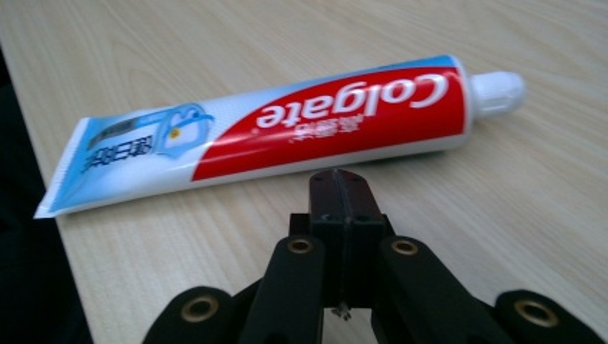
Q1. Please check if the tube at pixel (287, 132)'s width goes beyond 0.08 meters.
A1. No

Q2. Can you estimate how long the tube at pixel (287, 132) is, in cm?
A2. Approx. 21.3 centimeters

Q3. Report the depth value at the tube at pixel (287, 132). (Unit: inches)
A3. Approx. 4.9 inches

